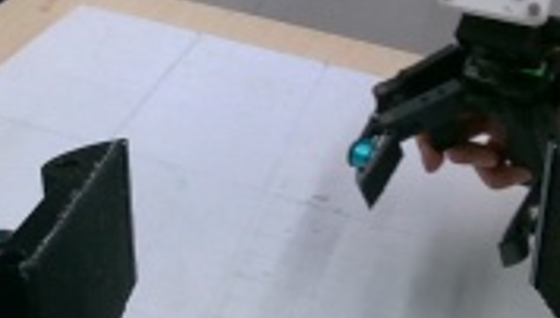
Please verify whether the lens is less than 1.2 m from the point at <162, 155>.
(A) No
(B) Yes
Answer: (B)
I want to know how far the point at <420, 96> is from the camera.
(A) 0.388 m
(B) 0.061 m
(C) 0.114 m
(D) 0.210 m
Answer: (A)
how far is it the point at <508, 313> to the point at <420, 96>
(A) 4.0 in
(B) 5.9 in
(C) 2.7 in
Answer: (B)
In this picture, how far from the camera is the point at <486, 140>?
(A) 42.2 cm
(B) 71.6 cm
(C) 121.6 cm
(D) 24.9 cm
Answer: (A)
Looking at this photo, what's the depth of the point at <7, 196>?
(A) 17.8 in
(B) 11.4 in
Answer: (A)
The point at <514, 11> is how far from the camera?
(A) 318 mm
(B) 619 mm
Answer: (A)
